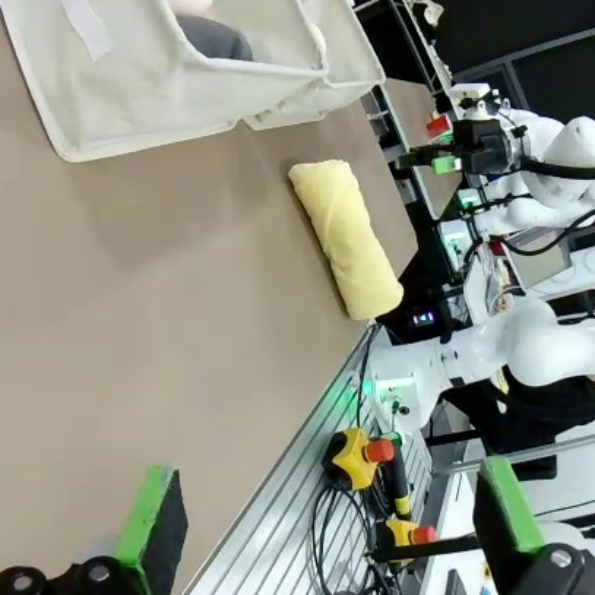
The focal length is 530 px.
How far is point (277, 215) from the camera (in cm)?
62.2
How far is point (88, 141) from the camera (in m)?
0.35
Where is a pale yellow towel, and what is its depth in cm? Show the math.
Pixel: (328, 187)
Endpoints: (317, 164), (381, 313)
Apparent size = √((381 − 317)² + (313 − 164)²) = 162 px
True size ≈ 21.1 cm
Distance = focal length × true size / apparent size = 530 × 21.1 / 162 = 69.0 cm
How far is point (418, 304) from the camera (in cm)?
267.1
